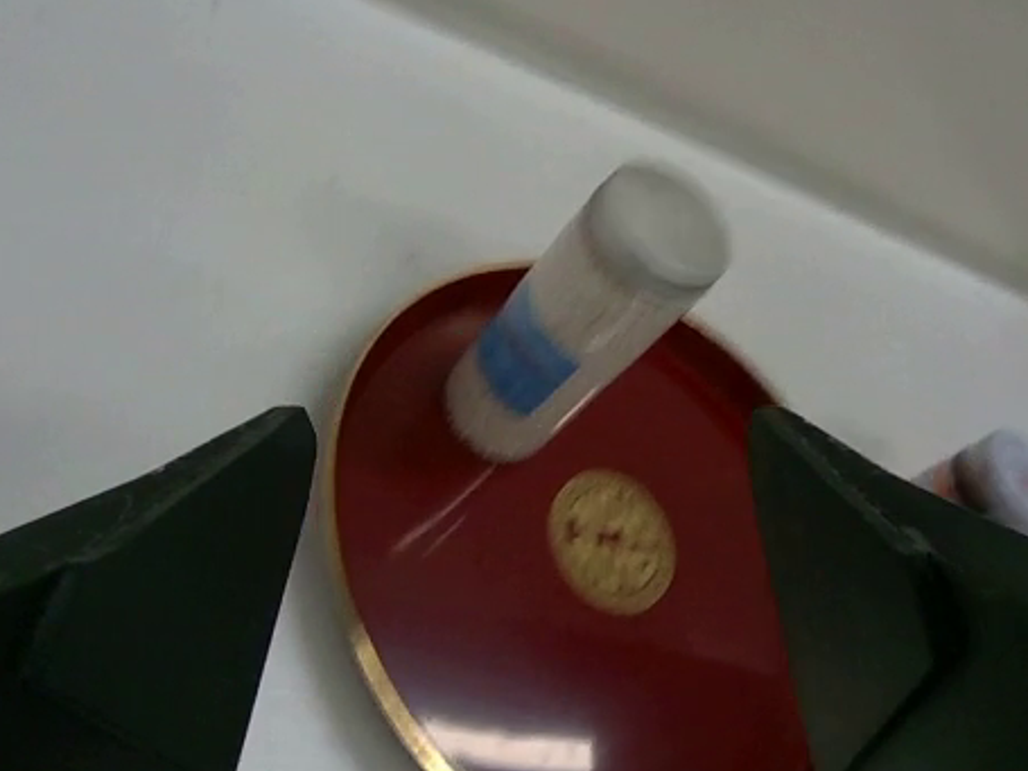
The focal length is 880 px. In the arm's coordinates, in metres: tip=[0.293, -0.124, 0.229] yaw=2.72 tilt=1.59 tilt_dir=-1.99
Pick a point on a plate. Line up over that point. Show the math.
Plate: at (527, 679)
Spot straight below the gripper: (204, 742)
Offset right in the picture ≈ 0.120 m
Offset up in the picture ≈ 0.041 m
Picture right, in the arm's axes = (cos(yaw), sin(yaw)) = (cos(2.72), sin(2.72)) = (-0.912, 0.409)
Picture up, in the arm's axes = (-sin(yaw), cos(yaw)) = (-0.409, -0.912)
Move = offset right × picture right + offset up × picture up = 0.120 × (-0.912, 0.409) + 0.041 × (-0.409, -0.912) = (-0.126, 0.012) m
New position = tip + move = (0.293, -0.124) + (-0.126, 0.012) = (0.167, -0.112) m
Length of the move = √((-0.126)² + 0.012²) = 0.127 m
Lined up to begin with (within 0.02 m)? 0.127 ≥ 0.02, so no
